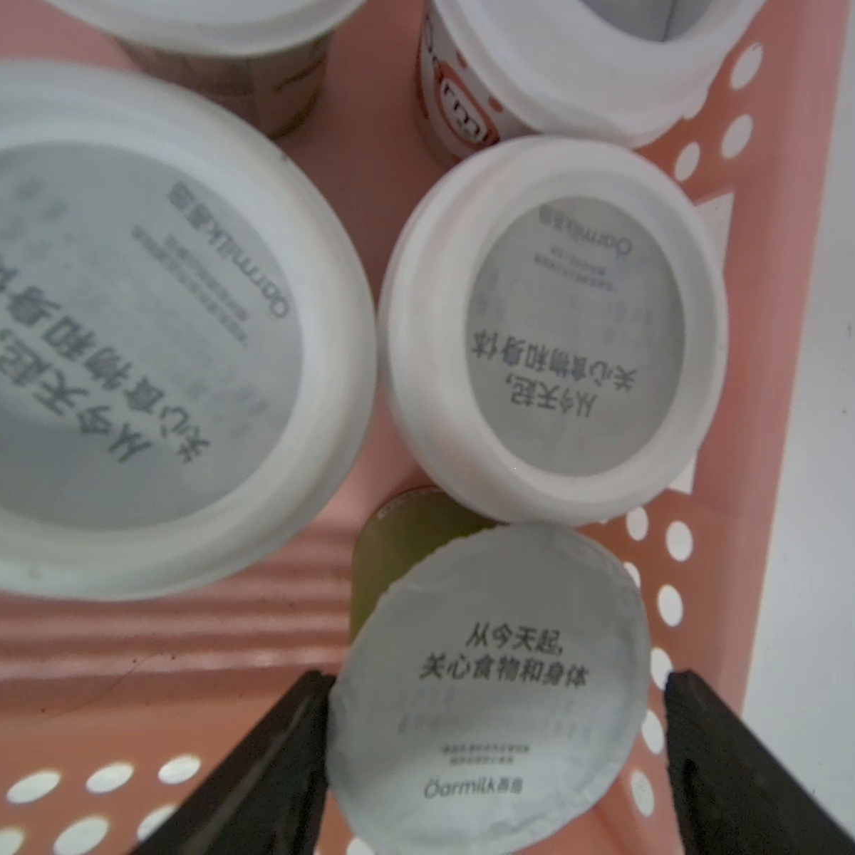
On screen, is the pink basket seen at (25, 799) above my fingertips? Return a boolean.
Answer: False.
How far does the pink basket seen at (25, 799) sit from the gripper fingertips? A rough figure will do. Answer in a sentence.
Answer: The separation between the fingertips and the pink basket seen at (25, 799) measures 0.14 metres.
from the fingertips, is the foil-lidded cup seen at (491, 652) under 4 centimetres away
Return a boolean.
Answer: true
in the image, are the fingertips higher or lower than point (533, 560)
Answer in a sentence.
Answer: The fingertips are lower in the image.
